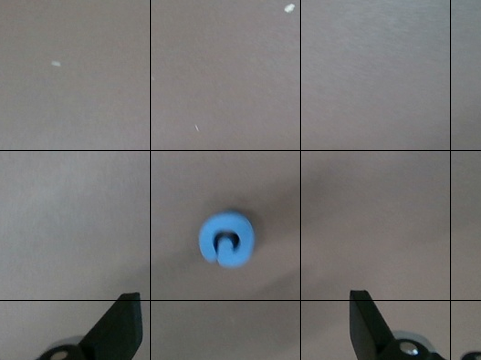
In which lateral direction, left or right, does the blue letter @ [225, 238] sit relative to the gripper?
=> left
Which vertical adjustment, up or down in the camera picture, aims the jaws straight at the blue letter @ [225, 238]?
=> up
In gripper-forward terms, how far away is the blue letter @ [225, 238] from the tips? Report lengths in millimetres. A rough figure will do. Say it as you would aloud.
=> forty-one millimetres
